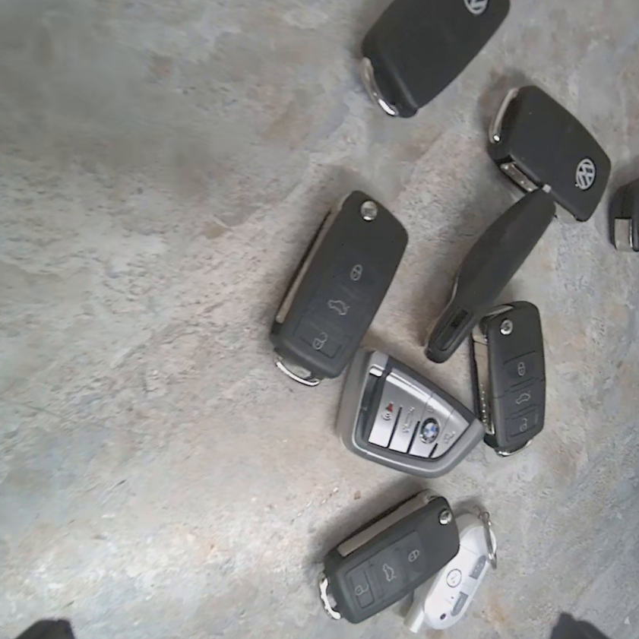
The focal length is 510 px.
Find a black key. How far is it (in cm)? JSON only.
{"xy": [443, 18], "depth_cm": 18.3}
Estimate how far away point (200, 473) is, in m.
0.189
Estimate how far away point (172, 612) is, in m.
0.194
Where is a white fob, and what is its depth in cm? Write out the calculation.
Pixel: (443, 598)
Edges: (426, 629), (489, 518)
Apparent size = sqrt((489 - 426)^2 + (629 - 518)^2) = 128 px
True size ≈ 5.7 cm
Depth = focal length * true size / apparent size = 510 * 5.7 / 128 = 22.7 cm
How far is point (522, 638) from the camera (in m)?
0.291
